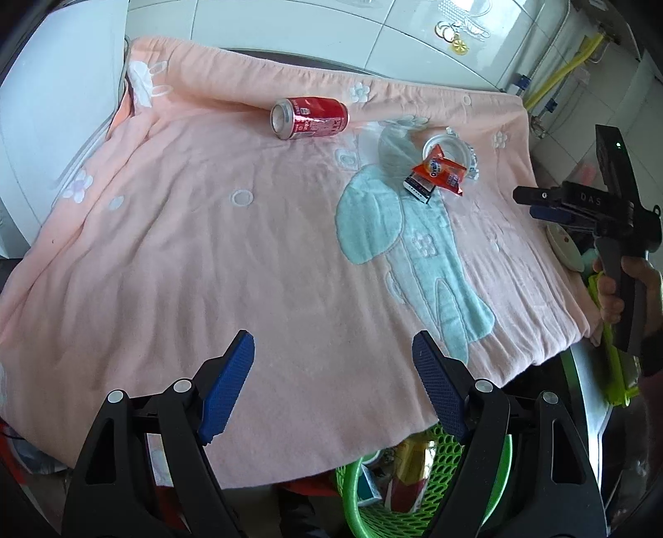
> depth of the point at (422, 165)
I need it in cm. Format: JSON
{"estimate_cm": 34.8}
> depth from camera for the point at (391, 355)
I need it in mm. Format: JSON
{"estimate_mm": 205}
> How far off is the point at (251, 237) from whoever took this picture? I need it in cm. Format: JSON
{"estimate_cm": 23.1}
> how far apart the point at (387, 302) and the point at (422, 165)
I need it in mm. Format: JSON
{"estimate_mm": 231}
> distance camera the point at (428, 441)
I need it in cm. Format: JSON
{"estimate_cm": 31.2}
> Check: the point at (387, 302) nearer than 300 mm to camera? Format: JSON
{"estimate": true}
